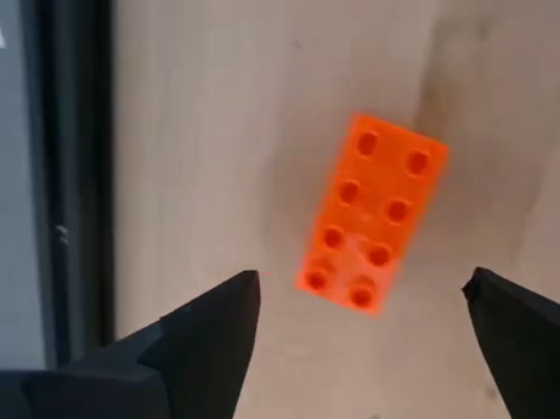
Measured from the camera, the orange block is eleven centimetres away.
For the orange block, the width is three centimetres.
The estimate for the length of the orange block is six centimetres.
